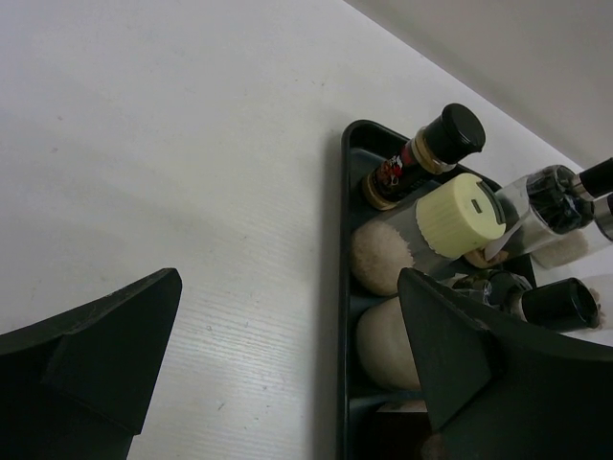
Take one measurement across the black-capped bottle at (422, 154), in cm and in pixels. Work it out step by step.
Physical size: about 10.9 cm
Edges: (363, 193), (478, 118)
Apparent size = sqrt((478 - 363)^2 + (193 - 118)^2) = 137 px
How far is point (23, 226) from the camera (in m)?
0.203
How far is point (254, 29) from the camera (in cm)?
36.0
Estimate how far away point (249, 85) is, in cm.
32.7
